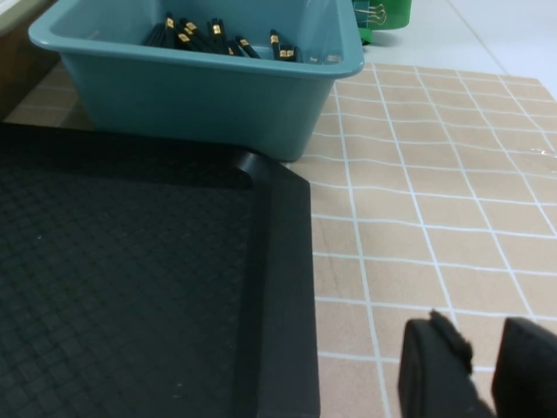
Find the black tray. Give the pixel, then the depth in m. (x=278, y=262), 0.300 m
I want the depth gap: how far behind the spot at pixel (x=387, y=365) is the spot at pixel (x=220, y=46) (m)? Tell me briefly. Close to 0.266 m.
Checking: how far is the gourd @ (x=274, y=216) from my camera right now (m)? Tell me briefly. I'd need a view that shows the gourd, and this one doesn't.
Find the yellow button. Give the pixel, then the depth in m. I'd need a view that shows the yellow button, and this one doesn't.
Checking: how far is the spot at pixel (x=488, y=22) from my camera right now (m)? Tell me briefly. 0.826 m or so.
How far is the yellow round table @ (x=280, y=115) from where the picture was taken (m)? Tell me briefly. I can't tell, because I don't see any yellow round table.
